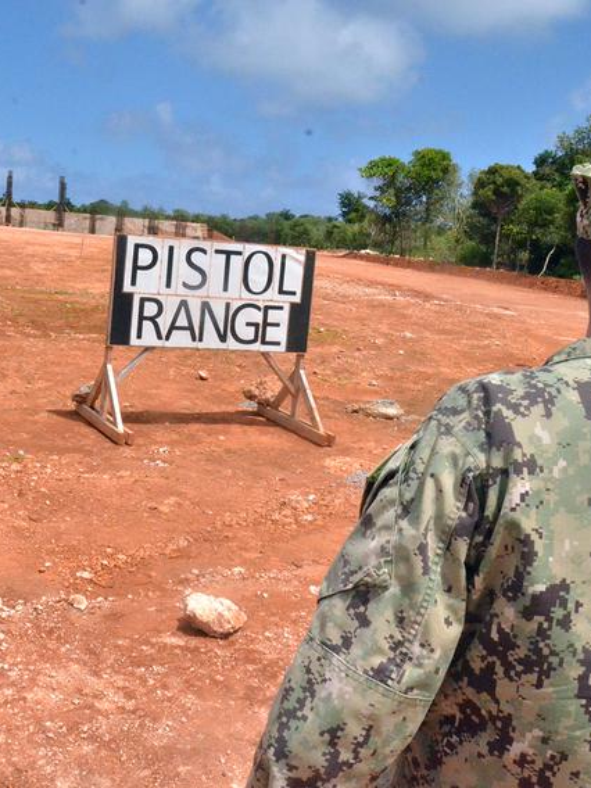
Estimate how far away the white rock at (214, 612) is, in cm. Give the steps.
Opposite edges: (182, 604), (246, 620)
Real size ≈ 32.1 cm
Size in pixels = √((246 − 182)² + (620 − 604)²) = 66 px
Focal length ≈ 910 px
Distance from the camera = focal length × real size / size in pixels = 910 × 32.1 / 66 = 442.6 cm
